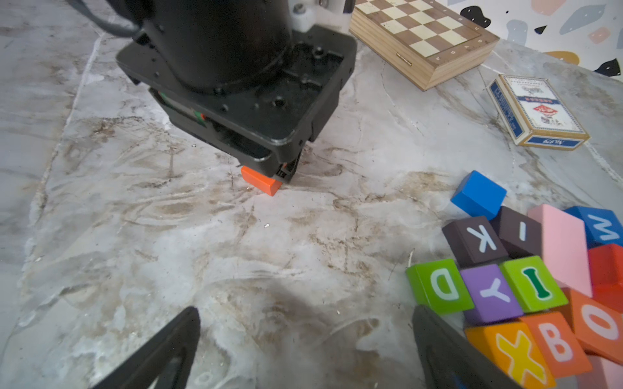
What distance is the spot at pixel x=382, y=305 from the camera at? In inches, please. roughly 5.9 inches
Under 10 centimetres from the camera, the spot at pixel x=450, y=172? no
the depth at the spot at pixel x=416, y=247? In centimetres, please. roughly 17.0 centimetres
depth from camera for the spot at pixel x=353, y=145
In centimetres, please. roughly 21.7 centimetres
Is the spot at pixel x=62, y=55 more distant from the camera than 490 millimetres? no
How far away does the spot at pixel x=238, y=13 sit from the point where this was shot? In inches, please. roughly 2.7 inches
